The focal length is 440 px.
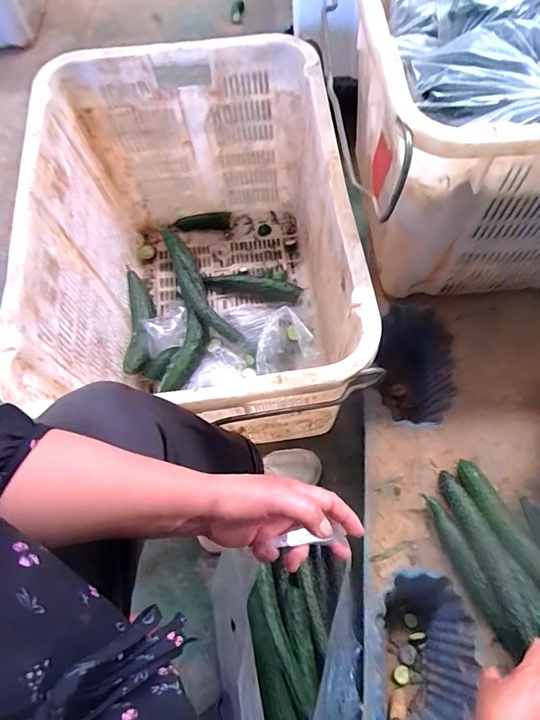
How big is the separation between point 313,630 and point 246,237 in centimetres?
83.9

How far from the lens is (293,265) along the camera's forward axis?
1041mm

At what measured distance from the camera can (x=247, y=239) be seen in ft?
3.523

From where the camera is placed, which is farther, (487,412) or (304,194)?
(304,194)

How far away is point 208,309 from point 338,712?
0.721 m

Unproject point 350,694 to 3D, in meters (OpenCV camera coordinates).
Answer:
(0.092, 0.383, 0.458)

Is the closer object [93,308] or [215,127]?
[93,308]

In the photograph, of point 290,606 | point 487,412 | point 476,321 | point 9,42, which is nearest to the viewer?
point 290,606

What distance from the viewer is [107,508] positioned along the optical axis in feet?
1.096

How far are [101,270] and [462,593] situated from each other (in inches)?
32.44

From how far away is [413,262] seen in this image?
2.363 ft

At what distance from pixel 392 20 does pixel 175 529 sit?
788mm

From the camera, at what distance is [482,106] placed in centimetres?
54.9

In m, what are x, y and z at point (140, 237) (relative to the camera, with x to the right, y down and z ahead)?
(-0.302, -0.281, 1.105)

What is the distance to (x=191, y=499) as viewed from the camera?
33.8 cm

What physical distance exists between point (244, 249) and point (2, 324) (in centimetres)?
59.1

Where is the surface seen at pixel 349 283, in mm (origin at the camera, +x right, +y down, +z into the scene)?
(113, -101, 610)

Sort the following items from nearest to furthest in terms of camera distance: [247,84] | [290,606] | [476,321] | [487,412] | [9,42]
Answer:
[290,606]
[487,412]
[476,321]
[247,84]
[9,42]

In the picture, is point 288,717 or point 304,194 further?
point 304,194

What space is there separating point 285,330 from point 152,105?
48.0 cm

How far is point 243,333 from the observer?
91.9cm

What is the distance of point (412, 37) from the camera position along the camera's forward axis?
0.699 metres

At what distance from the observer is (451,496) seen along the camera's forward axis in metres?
0.613
